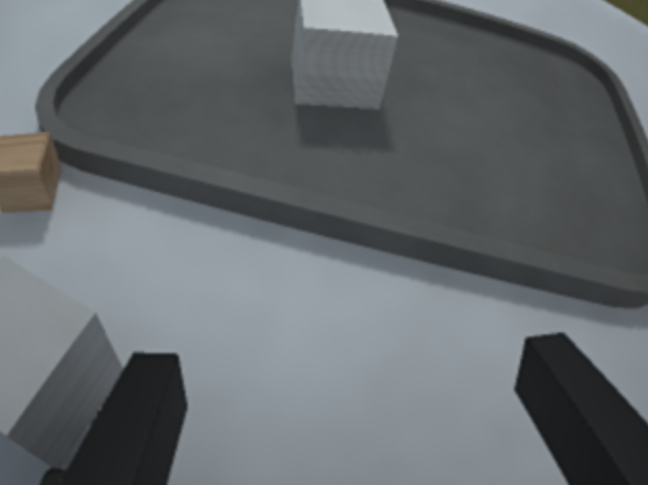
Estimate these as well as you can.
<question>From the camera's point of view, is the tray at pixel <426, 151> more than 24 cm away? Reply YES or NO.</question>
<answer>NO</answer>
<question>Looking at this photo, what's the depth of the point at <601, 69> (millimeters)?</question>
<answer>244 mm</answer>
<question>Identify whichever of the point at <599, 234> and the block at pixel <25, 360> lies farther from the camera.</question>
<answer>The point at <599, 234></answer>
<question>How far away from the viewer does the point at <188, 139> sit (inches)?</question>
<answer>6.8 in</answer>
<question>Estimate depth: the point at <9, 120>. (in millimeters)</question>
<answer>170 mm</answer>
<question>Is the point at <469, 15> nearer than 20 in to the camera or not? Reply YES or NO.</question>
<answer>YES</answer>
